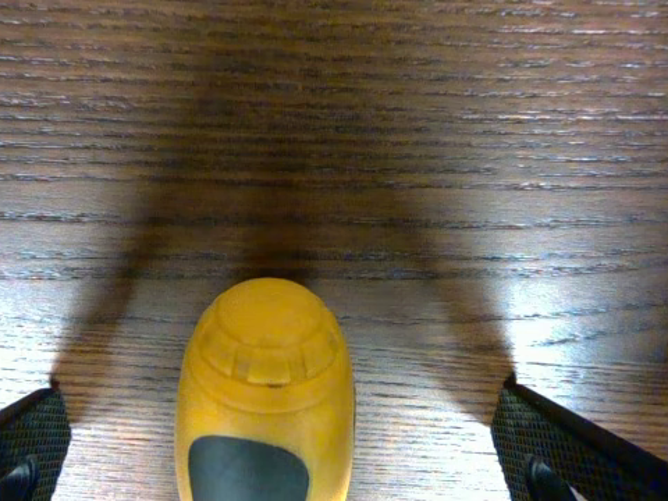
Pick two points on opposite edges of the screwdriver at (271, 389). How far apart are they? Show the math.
Real span ~ 2.6 cm
Opposite edges: (178, 389), (354, 389)
Apparent span = 354 - 178 = 176 px
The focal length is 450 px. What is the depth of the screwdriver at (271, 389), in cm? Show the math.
Distance from the camera = focal length * real span / apparent span = 450 * 2.6 / 176 = 6.6 cm
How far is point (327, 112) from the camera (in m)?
0.07
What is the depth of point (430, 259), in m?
0.08
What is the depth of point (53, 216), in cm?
8.1
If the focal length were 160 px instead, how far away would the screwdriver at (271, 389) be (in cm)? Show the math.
Distance from the camera = focal length * real span / apparent span = 160 * 2.6 / 176 = 2.4 cm
